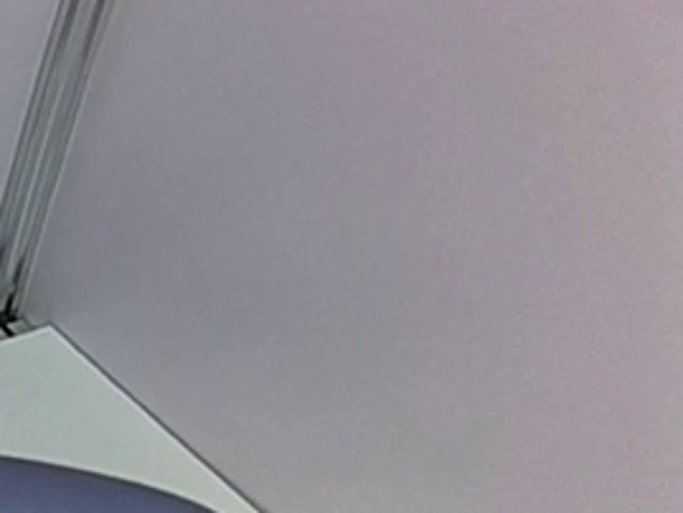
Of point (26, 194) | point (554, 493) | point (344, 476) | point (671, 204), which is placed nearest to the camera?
point (671, 204)

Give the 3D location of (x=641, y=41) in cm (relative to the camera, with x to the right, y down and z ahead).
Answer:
(18.0, -12.5, 48.5)

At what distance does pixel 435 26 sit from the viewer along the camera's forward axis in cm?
54.6

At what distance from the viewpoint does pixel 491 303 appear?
562 millimetres

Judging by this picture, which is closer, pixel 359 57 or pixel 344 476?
pixel 359 57

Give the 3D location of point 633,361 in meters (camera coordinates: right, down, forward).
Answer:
(0.184, 0.064, 0.521)

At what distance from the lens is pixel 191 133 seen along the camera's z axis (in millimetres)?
655

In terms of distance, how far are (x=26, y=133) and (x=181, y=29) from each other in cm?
17.8

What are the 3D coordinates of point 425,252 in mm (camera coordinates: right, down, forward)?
(56, -3, 579)

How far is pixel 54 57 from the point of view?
68.1cm

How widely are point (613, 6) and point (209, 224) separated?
342 millimetres

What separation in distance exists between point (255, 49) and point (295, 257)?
154mm

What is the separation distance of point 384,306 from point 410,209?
0.231 ft

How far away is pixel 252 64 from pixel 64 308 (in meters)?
0.30

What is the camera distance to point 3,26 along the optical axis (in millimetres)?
625

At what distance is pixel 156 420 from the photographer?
28.61 inches

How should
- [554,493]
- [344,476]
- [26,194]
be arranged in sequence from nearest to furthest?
[554,493] → [344,476] → [26,194]

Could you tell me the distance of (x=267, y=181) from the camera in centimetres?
63.1

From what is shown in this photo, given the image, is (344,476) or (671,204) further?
(344,476)

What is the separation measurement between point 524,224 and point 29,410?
1.367 ft

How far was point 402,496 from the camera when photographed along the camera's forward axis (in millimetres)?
621

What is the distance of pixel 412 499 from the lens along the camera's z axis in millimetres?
618
